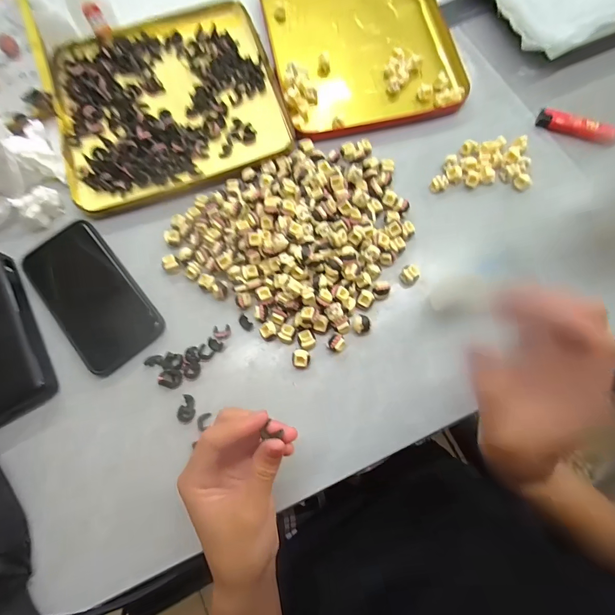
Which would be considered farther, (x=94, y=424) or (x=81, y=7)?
(x=81, y=7)

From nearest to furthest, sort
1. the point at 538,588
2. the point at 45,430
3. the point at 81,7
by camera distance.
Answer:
the point at 538,588
the point at 45,430
the point at 81,7

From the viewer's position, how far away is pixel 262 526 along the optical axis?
22.0 centimetres

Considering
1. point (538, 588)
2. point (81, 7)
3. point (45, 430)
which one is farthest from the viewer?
point (81, 7)

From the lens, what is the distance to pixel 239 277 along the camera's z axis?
1.074ft

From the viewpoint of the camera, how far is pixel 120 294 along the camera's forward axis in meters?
0.326

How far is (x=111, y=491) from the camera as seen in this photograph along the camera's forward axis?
289mm

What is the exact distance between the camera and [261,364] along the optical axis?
31.9 cm

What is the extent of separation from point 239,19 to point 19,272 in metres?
0.389

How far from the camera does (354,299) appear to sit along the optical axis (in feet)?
1.054

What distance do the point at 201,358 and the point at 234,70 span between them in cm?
33.7

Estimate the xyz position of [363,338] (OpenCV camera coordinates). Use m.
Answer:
(0.053, 0.029, 0.326)

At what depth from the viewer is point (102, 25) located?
1.347 feet

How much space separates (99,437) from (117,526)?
7.5 centimetres

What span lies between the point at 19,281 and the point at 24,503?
20.5 centimetres

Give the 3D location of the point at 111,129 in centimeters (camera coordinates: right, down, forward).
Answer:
(-22.1, -20.0, 38.7)

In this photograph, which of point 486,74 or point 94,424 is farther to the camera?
point 486,74

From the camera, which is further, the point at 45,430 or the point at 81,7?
the point at 81,7

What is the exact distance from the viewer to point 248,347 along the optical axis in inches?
12.69

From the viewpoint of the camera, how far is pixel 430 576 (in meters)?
0.318

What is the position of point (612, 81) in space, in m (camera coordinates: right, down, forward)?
(0.426, -0.315, 0.501)

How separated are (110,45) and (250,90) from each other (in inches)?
7.32

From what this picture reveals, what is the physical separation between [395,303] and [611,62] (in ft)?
1.460
